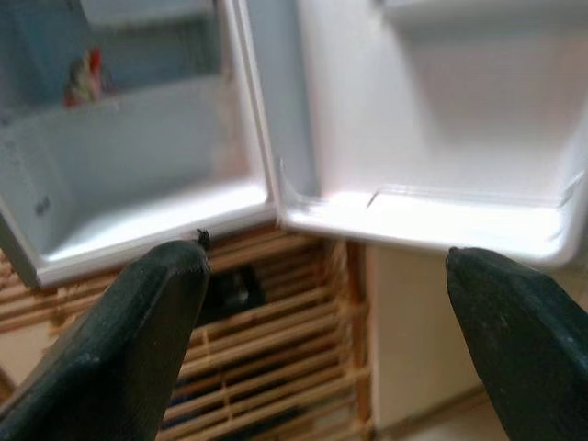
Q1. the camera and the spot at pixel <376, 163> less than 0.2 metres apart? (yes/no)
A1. No

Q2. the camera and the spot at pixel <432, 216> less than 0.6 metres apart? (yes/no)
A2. Yes

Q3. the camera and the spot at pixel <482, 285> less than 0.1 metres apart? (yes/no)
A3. Yes

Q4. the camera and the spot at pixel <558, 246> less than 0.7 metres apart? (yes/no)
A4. Yes

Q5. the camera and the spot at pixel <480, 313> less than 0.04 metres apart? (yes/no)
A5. No

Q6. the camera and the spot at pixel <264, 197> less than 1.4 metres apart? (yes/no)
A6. Yes

